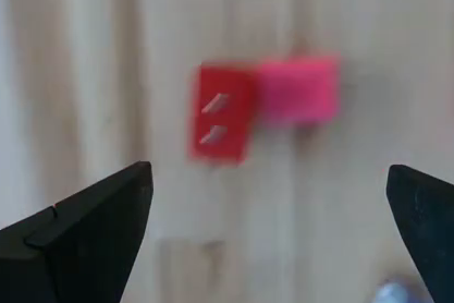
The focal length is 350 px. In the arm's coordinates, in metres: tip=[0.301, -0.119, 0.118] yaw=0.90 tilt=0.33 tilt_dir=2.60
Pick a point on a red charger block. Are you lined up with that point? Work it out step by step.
Red charger block: pixel (222, 129)
Spot straight below the gripper: (263, 151)
Error right in the picture ≈ -0.020 m
Error up in the picture ≈ 0.016 m
Picture right, in the arm's axes = (cos(yaw), sin(yaw)) = (cos(0.90), sin(0.90)) = (0.622, 0.783)
Picture up, in the arm's axes = (-sin(yaw), cos(yaw)) = (-0.783, 0.622)
Move = error right × picture right + error up × picture up = -0.020 × (0.622, 0.783) + 0.016 × (-0.783, 0.622) = (-0.025, -0.006) m
New position = tip + move = (0.301, -0.119) + (-0.025, -0.006) = (0.276, -0.125) m
Length of the move = √((-0.025)² + (-0.006)²) = 0.026 m
Lined up (within 0.02 m)? 0.026 ≥ 0.02, so no
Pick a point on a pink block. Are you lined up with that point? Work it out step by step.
Pink block: pixel (296, 89)
Spot straight below the gripper: (263, 151)
Error right in the picture ≈ 0.016 m
Error up in the picture ≈ 0.034 m
Picture right, in the arm's axes = (cos(yaw), sin(yaw)) = (cos(0.90), sin(0.90)) = (0.622, 0.783)
Picture up, in the arm's axes = (-sin(yaw), cos(yaw)) = (-0.783, 0.622)
Move = error right × picture right + error up × picture up = 0.016 × (0.622, 0.783) + 0.034 × (-0.783, 0.622) = (-0.017, 0.034) m
New position = tip + move = (0.301, -0.119) + (-0.017, 0.034) = (0.284, -0.085) m
Length of the move = √((-0.017)² + 0.034²) = 0.038 m
Lined up (within 0.02 m)? 0.038 ≥ 0.02, so no
